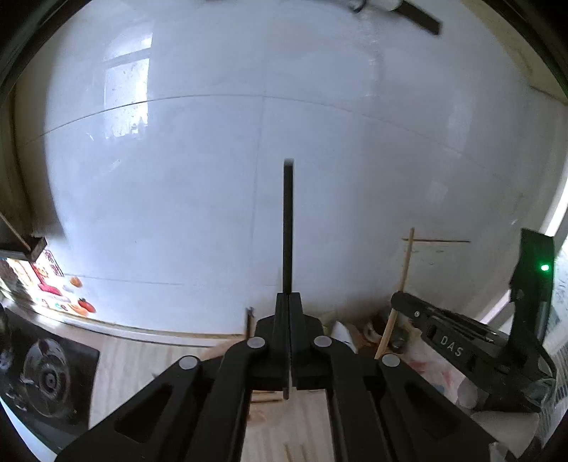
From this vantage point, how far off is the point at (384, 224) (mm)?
317

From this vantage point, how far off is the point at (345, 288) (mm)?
405

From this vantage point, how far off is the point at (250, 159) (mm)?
224

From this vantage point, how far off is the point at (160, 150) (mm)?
194

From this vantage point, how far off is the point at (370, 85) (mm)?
181

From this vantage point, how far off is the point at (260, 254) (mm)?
316

